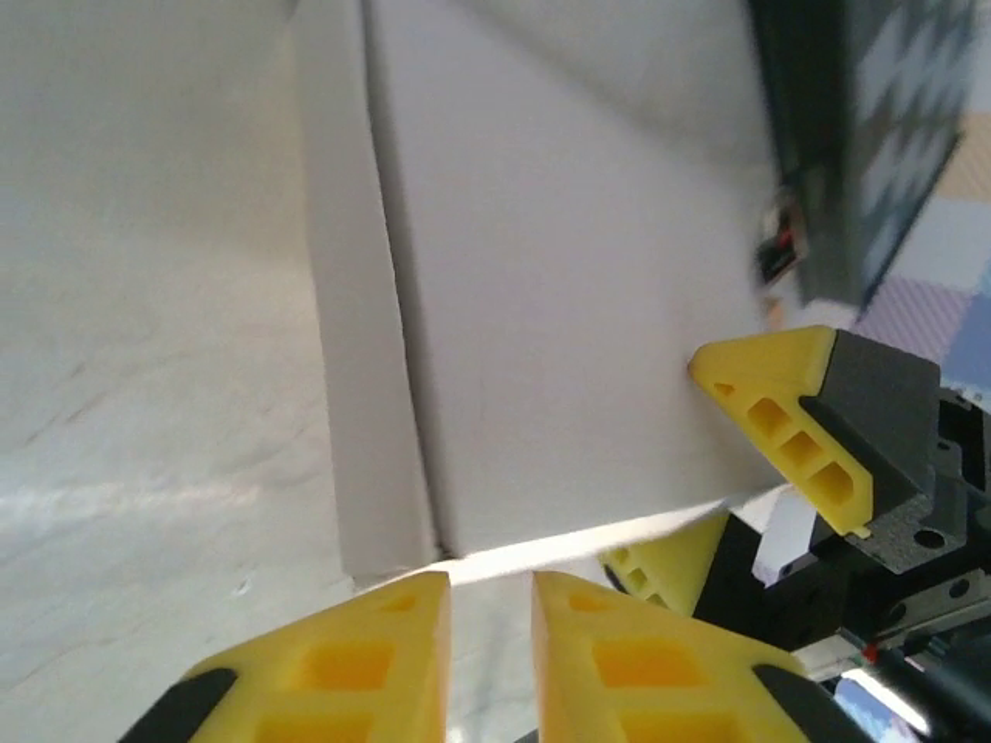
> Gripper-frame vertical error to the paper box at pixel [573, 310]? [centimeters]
2 cm up
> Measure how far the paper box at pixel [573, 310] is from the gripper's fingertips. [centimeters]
8 cm
